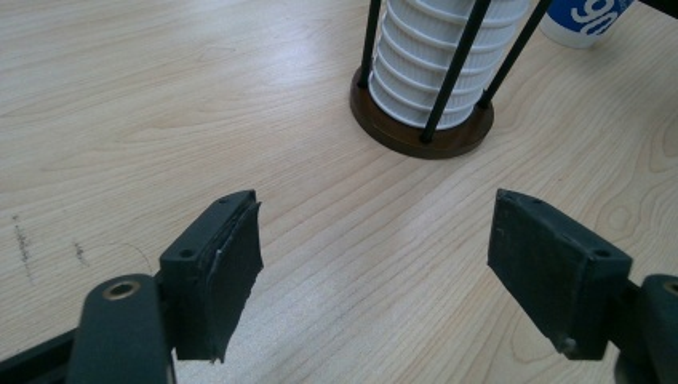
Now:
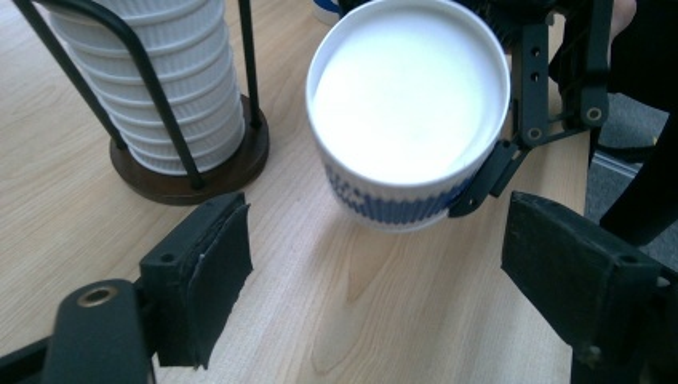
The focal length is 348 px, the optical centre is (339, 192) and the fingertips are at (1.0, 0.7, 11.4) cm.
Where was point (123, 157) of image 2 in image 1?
[360, 95]
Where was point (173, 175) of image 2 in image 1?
[406, 123]
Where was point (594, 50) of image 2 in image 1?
out of view
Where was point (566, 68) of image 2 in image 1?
out of view
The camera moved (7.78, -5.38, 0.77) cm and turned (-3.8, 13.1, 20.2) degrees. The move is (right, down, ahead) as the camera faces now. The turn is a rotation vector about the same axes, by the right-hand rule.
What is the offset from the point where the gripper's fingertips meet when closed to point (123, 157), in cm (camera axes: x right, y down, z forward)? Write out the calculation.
Same point in image 1: (360, 95)
Lens distortion: small
Corrected for the turn = (360, 95) rotated by (3.8, -13.1, -20.2) degrees = (240, 80)
Shift in x = 240 − 123 = 117 px
Pixels from centre = 240 − 339 = -99 px
Depth = (focal length × move right − pixels from centre × move ahead) ÷ shift = (348 × 7.78 − (-99) × 0.77) ÷ 117 = (2707.44 − (-76.23)) ÷ 117 = 2783.67 ÷ 117 = 23.8 cm
Right of the camera = (x − centre x) × depth ÷ focal length = (123 − 339) × 23.8 ÷ 348 = -14.8 cm
Down from the camera = (y − centre y) × depth ÷ focal length = (157 − 192) × 23.8 ÷ 348 = -2.4 cm
From the fingertips = (right, down, depth) − fingertips = (-14.8, -2.4, 23.8) − (1.0, 0.7, 11.4) = (-15.8, -3.1, 12.4) cm
Between the fingers? no
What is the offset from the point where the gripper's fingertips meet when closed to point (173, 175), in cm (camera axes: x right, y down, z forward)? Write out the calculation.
Same point in image 1: (406, 123)
Lens distortion: small
Corrected for the turn = (406, 123) rotated by (3.8, -13.1, -20.2) degrees = (296, 95)
Shift in x = 296 − 173 = 123 px
Pixels from centre = 296 − 339 = -43 px
Depth = (focal length × move right − pixels from centre × move ahead) ÷ shift = (348 × 7.78 − (-43) × 0.77) ÷ 123 = (2707.44 − (-33.11)) ÷ 123 = 2740.55 ÷ 123 = 22.3 cm
Right of the camera = (x − centre x) × depth ÷ focal length = (173 − 339) × 22.3 ÷ 348 = -10.6 cm
Down from the camera = (y − centre y) × depth ÷ focal length = (175 − 192) × 22.3 ÷ 348 = -1.1 cm
From the fingertips = (right, down, depth) − fingertips = (-10.6, -1.1, 22.3) − (1.0, 0.7, 11.4) = (-11.6, -1.8, 10.9) cm
Between the fingers? no
